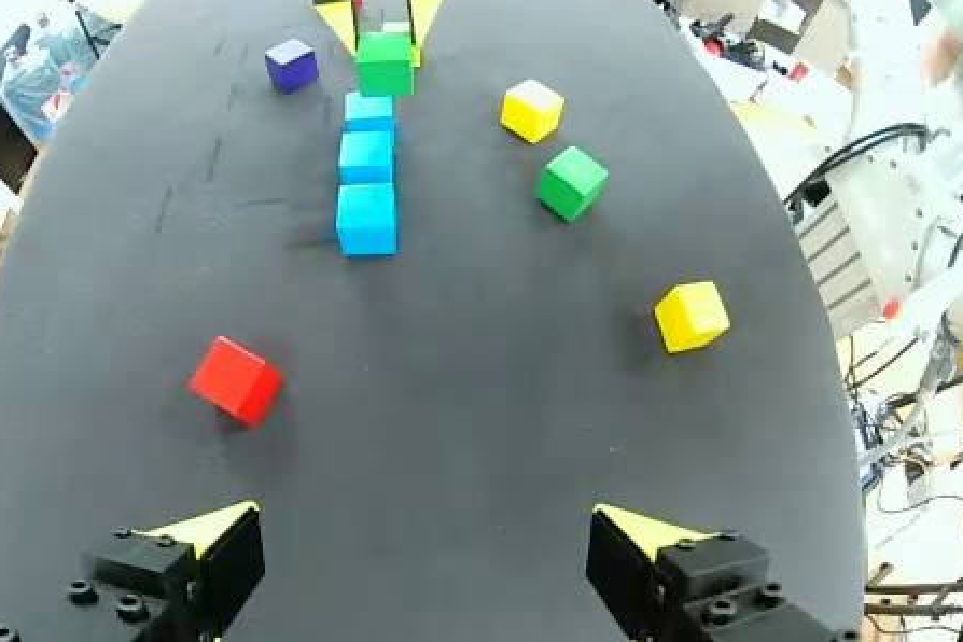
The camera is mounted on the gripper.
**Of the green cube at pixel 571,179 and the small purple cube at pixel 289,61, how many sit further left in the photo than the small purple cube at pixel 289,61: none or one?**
none

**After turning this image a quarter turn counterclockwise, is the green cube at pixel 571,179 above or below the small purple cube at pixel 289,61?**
above

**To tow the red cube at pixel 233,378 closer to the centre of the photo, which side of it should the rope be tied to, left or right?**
right

